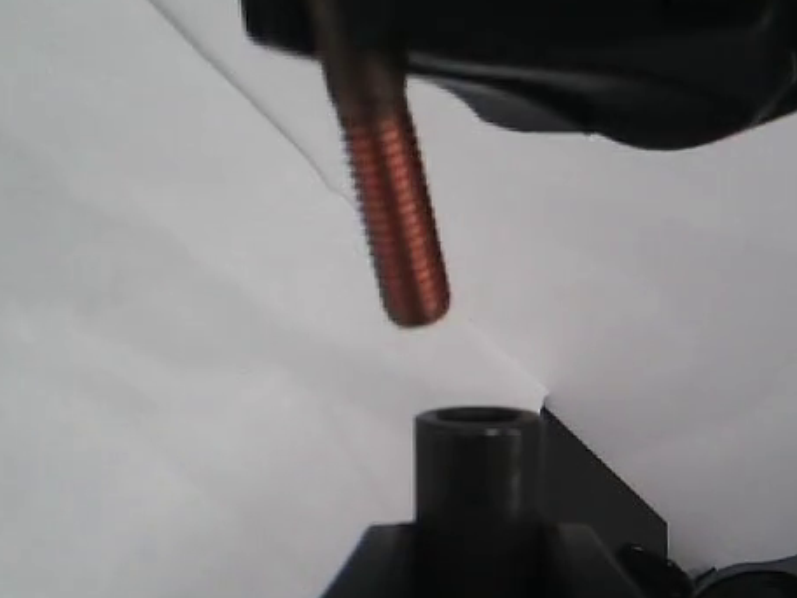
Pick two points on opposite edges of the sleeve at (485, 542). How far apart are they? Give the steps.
Actual size ≈ 1.6 cm
Edges: (416, 542), (540, 542)
Size in pixels = 540 − 416 = 124 px
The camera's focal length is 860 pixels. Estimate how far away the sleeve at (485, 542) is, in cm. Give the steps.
Distance from the camera = focal length × actual size / size in pixels = 860 × 1.6 / 124 = 11.1 cm
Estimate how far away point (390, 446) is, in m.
0.550
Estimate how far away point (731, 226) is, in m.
0.628
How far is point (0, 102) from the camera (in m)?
0.495
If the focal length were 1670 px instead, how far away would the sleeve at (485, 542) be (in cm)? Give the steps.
Distance from the camera = focal length × actual size / size in pixels = 1670 × 1.6 / 124 = 21.5 cm
